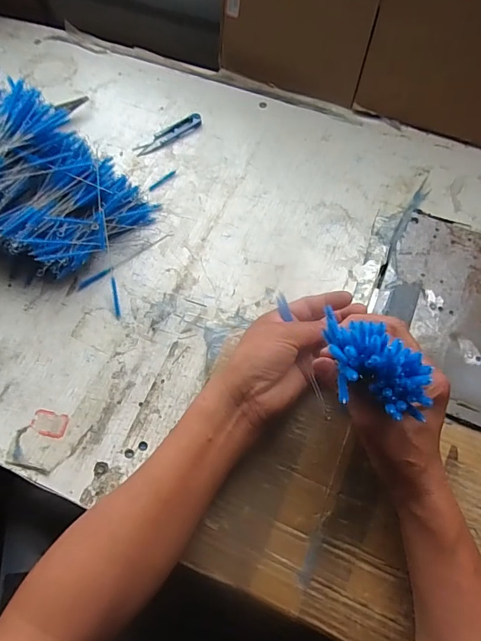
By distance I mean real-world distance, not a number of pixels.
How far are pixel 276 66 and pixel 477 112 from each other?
0.950 ft

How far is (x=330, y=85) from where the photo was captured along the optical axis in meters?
0.602

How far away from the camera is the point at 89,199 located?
46.9 cm

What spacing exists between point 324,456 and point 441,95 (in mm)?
487

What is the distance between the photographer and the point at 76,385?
43.3 centimetres

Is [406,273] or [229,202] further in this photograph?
[229,202]

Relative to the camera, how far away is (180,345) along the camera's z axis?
0.451m

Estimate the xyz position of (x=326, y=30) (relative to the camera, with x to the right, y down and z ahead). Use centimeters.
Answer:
(11.8, -39.6, 56.7)

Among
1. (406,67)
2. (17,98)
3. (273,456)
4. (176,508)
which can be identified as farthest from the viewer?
(406,67)

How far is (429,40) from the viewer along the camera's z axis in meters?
0.520

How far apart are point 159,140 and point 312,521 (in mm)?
512

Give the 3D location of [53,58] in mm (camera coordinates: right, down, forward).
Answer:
(-302, -423, 669)

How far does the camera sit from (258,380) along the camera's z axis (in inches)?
14.06

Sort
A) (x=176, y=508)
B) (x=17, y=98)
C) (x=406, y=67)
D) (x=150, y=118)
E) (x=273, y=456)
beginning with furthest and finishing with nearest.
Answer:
(x=150, y=118), (x=406, y=67), (x=17, y=98), (x=273, y=456), (x=176, y=508)

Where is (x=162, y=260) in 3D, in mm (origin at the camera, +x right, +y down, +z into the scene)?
(-93, -72, 497)

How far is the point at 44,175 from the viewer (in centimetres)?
47.4

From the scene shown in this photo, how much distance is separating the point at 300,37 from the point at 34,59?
0.425m

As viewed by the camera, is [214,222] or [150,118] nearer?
[214,222]

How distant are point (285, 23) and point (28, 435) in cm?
62.5

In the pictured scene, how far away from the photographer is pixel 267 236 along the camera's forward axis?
1.679 ft

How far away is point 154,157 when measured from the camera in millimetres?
569

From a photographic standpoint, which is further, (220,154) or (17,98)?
(220,154)

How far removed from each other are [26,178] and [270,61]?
0.400m
